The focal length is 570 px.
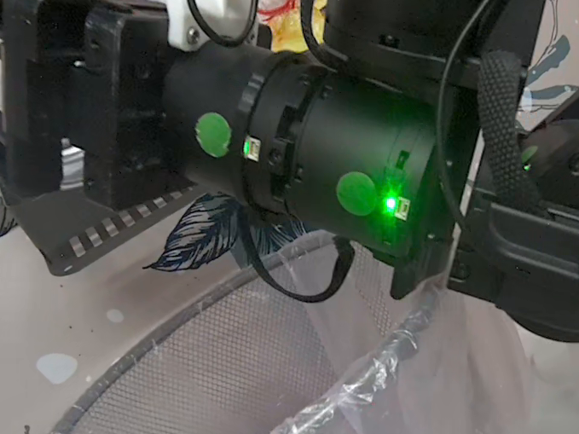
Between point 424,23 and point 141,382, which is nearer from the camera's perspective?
point 424,23

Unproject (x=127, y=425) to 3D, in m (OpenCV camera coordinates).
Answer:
(-0.096, 0.120, 0.360)

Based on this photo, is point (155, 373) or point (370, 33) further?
point (155, 373)

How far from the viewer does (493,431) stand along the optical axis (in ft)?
0.785

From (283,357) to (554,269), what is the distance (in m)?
0.281

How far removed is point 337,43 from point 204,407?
279 millimetres

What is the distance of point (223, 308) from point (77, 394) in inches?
11.18

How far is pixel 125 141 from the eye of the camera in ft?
0.715

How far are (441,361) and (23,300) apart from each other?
491mm

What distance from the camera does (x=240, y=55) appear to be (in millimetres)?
222

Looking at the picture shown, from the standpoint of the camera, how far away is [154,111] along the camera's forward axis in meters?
0.226

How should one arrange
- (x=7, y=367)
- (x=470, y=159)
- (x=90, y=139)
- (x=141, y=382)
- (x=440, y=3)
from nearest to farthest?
(x=440, y=3), (x=470, y=159), (x=90, y=139), (x=141, y=382), (x=7, y=367)

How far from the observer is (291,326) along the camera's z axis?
412mm

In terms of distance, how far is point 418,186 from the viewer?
18.7 centimetres

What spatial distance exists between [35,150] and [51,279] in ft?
1.372

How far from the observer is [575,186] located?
0.168 m

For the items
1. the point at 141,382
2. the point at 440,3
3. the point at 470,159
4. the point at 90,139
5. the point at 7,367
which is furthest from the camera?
the point at 7,367

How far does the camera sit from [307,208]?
208 mm

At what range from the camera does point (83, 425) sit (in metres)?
0.338

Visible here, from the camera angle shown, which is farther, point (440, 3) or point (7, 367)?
point (7, 367)

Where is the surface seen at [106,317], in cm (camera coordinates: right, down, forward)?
(-18.3, 9.9, 62.1)

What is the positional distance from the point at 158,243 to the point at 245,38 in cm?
43.6

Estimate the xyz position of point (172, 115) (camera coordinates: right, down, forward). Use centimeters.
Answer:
(-4.1, -3.4, 22.6)
